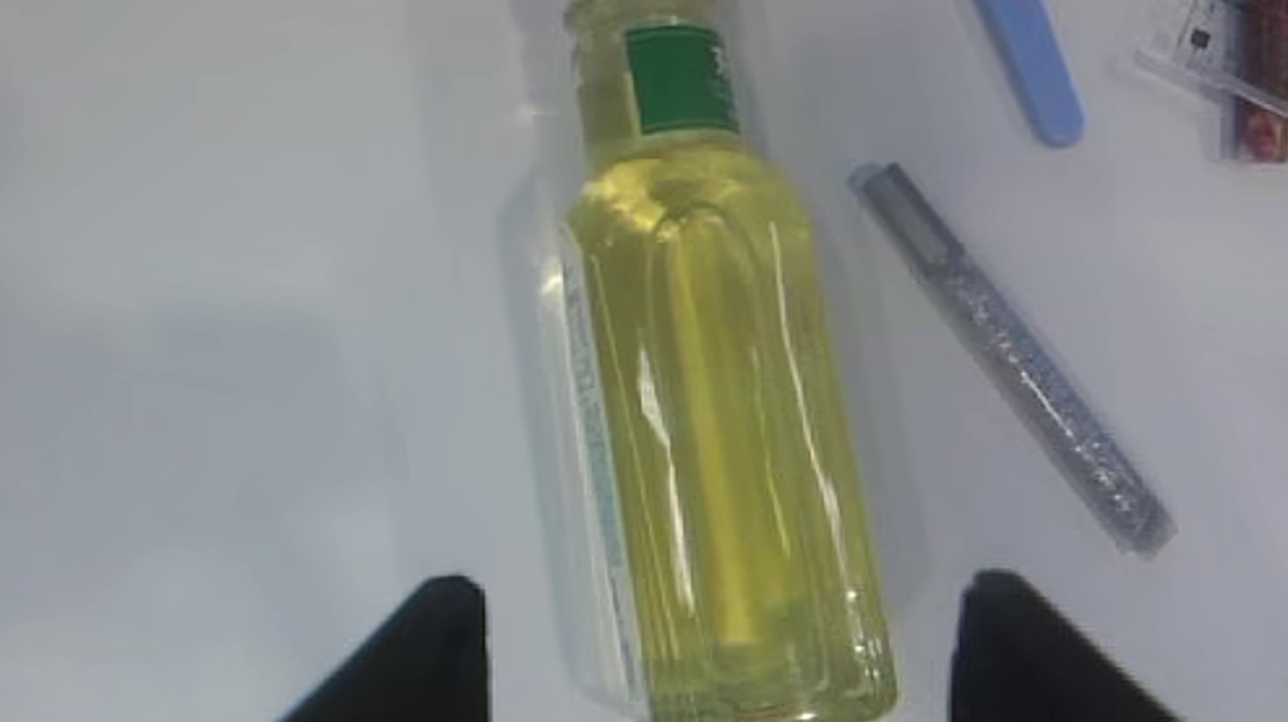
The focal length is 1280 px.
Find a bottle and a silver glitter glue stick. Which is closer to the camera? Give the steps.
Bottle: at (726, 460), depth ≈ 29.2 cm
Silver glitter glue stick: at (968, 301), depth ≈ 35.5 cm
Comparison: 29.2 < 35.5
Answer: bottle
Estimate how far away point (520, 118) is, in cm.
35.7
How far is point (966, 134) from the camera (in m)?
0.373
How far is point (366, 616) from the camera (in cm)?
32.9
